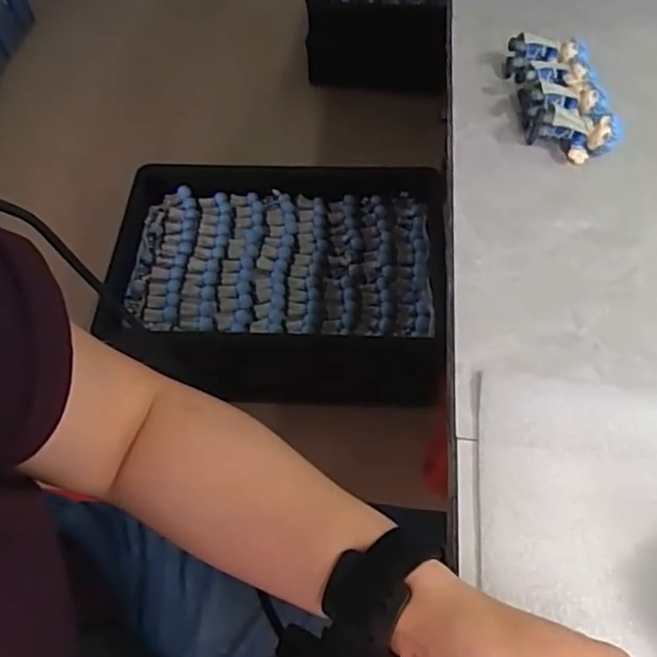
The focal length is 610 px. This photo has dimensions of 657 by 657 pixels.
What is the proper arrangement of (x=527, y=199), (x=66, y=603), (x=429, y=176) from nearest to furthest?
1. (x=66, y=603)
2. (x=527, y=199)
3. (x=429, y=176)

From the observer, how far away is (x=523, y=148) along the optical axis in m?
0.457

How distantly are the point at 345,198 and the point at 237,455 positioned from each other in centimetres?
94.5

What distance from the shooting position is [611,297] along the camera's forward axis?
38.8cm

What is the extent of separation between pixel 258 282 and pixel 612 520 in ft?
2.830

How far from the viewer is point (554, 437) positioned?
33.1 cm

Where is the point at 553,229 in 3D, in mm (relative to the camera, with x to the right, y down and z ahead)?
(153, -67, 415)

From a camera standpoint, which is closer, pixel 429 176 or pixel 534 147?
pixel 534 147

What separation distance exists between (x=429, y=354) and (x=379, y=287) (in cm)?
17.2

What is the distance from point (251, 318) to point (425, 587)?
841 millimetres

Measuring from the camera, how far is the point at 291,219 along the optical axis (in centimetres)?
118.9

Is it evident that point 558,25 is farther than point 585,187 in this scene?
Yes

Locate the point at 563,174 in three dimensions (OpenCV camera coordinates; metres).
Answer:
(0.170, -0.112, 0.441)

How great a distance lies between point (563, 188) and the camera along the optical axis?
43.3 cm

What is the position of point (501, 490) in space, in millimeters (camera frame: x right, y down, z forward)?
(91, 85, 320)

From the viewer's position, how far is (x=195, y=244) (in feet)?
3.782

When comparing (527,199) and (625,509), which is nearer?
(625,509)

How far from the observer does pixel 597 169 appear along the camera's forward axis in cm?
44.4

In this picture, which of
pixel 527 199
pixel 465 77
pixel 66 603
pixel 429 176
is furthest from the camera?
pixel 429 176

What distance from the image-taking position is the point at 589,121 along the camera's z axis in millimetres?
433

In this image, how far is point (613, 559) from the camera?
11.72 inches

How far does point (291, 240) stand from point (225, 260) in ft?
0.432

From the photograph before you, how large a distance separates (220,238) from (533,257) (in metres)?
0.842
